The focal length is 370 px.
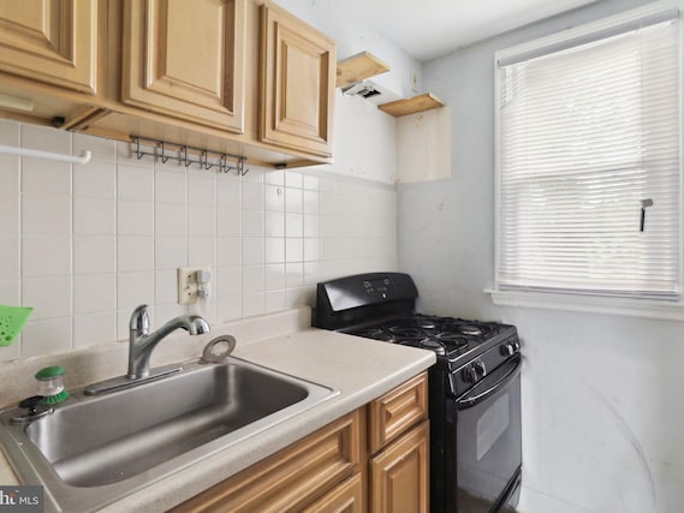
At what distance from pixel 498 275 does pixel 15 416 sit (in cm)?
194

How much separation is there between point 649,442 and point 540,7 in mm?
2038

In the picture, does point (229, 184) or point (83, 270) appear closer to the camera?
point (83, 270)

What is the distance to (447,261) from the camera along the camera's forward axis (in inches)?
84.1

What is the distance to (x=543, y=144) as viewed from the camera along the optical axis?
71.6 inches

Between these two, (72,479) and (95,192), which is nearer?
(72,479)

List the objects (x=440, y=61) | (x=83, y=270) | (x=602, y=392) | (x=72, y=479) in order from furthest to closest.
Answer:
(x=440, y=61), (x=602, y=392), (x=83, y=270), (x=72, y=479)

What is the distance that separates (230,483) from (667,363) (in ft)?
5.87

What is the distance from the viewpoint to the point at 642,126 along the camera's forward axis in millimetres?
1571

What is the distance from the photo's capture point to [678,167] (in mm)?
1497

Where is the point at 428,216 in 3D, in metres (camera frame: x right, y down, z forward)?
(0.52, -0.24, 2.21)

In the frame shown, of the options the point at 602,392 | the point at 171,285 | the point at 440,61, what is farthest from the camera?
the point at 440,61

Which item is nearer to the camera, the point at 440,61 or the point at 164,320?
the point at 164,320

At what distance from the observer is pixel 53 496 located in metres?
0.59

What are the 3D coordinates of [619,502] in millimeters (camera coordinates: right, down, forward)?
(1248, 1106, 1643)

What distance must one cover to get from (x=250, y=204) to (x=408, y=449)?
42.1 inches

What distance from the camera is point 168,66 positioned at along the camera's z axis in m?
0.93

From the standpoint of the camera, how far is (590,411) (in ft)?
5.64

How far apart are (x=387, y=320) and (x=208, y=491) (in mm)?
1404

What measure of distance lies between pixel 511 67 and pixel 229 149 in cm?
155

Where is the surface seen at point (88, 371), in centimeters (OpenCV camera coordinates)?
(-72, 33, 105)

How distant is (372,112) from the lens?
2139mm

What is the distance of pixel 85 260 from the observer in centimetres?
107
